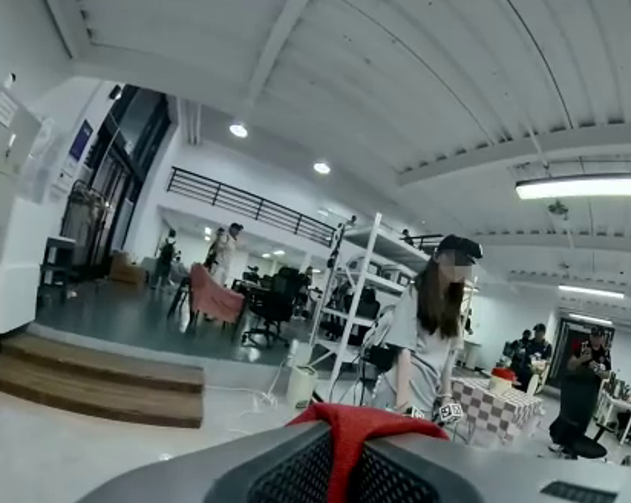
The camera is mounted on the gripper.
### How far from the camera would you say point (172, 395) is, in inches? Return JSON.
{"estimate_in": 52.4}

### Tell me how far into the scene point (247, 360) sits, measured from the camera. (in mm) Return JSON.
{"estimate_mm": 2072}

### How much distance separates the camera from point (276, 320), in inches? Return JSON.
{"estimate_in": 118.3}

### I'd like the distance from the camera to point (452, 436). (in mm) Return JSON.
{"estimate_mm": 1615}

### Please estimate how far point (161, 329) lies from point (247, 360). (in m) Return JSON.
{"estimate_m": 1.073}

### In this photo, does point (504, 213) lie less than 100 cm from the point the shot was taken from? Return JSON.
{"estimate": false}

